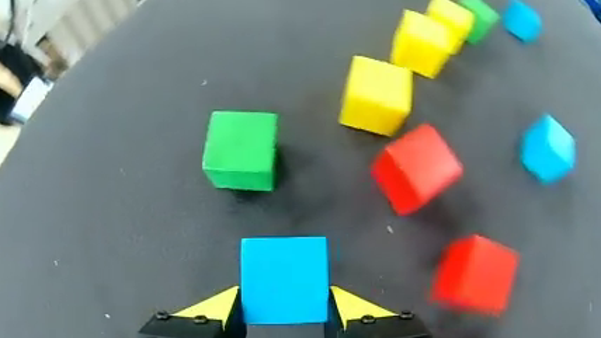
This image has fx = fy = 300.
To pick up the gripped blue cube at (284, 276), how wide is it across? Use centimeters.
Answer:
Maybe 2.9 cm.
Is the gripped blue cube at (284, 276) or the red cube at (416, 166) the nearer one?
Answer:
Pretty sure it's the gripped blue cube.
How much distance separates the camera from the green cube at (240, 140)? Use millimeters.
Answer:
Approximately 127 mm.
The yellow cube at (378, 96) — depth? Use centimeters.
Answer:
Its depth is about 13.8 cm.
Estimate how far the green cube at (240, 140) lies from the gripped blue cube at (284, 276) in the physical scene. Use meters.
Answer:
I get 0.062 m.
